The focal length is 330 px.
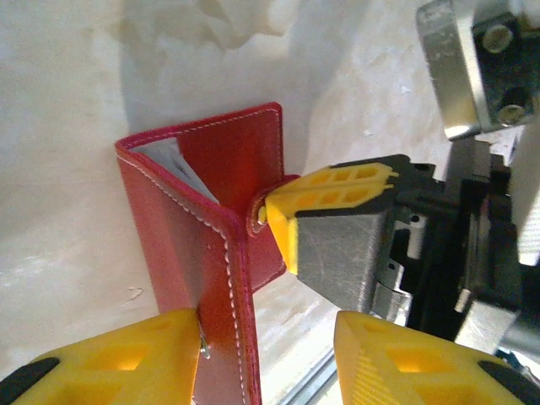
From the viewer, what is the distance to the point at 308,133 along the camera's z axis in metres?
0.190

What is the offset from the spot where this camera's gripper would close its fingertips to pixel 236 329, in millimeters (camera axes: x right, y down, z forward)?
(-7, -5, -14)

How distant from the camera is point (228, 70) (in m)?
0.141

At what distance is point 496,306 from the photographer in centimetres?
8.3

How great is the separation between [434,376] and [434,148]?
12.41 inches

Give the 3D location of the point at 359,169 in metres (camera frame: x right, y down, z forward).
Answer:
(0.043, -0.016, 0.151)

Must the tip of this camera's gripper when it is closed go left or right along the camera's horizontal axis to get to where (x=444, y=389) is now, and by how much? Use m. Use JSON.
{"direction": "right", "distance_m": 0.031}

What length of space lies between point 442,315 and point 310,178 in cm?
8.3

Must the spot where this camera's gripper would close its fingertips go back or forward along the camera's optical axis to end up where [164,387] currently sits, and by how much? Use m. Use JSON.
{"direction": "back", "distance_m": 0.030}

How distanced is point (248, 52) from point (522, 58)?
100mm

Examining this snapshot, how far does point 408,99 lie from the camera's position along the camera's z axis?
0.854 feet

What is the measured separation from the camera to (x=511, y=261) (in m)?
0.092

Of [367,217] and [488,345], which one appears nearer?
[488,345]

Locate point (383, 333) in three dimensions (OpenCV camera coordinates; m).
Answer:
(0.027, 0.029, 0.075)

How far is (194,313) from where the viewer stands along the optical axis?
0.087 metres

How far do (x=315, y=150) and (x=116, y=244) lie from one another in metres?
0.122

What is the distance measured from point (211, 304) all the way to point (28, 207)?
2.76 inches

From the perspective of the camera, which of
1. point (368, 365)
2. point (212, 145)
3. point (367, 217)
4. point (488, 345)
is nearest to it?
point (368, 365)

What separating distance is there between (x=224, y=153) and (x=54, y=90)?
0.221 ft

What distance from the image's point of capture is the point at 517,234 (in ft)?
0.330

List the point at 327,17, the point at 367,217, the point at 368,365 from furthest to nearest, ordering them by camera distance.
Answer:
1. the point at 327,17
2. the point at 367,217
3. the point at 368,365

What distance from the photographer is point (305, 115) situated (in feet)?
0.600

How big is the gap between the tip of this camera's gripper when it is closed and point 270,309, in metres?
0.130

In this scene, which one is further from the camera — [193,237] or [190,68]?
[190,68]

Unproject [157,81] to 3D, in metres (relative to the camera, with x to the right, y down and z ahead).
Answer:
(-0.039, -0.046, 0.121)

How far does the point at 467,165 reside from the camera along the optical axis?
0.129 metres

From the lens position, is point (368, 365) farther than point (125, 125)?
No
